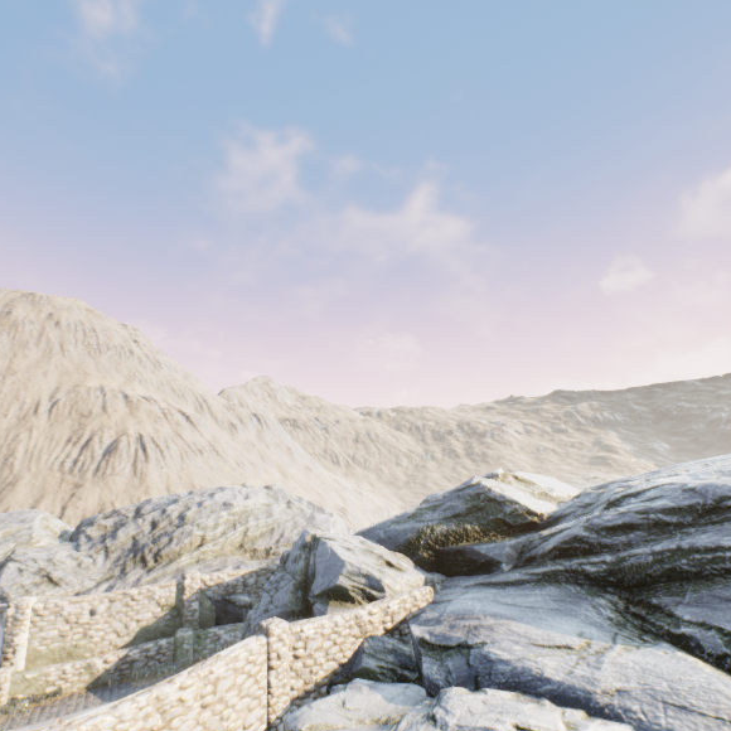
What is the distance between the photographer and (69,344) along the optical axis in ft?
247

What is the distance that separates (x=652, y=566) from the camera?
436 inches

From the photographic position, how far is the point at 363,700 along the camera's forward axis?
9.17 m

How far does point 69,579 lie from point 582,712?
23427mm

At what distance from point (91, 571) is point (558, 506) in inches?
967

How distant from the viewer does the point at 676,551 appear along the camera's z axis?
10835 millimetres

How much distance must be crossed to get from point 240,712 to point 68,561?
1740 centimetres

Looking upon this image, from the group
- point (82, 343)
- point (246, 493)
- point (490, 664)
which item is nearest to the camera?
point (490, 664)

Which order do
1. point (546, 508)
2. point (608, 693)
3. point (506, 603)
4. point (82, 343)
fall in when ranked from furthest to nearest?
point (82, 343)
point (546, 508)
point (506, 603)
point (608, 693)

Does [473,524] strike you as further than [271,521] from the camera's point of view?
No

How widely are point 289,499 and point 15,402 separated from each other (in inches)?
2027

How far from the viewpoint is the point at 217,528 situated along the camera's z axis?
81.4ft

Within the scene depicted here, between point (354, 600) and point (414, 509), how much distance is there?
6116mm

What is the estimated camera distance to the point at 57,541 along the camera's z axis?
2524cm

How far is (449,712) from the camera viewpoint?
6.82m

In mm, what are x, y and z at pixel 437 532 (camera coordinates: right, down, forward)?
(3236, 7573, 18038)

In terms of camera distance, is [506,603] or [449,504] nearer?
[506,603]

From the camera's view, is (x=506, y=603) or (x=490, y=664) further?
(x=506, y=603)

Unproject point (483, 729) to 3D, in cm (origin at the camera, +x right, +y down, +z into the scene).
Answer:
(180, 559, 610)

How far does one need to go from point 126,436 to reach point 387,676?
2136 inches

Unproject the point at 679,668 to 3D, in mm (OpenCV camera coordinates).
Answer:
(5860, 5686, 7518)

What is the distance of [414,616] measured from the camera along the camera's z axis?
1313cm

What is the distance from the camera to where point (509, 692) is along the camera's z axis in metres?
7.94
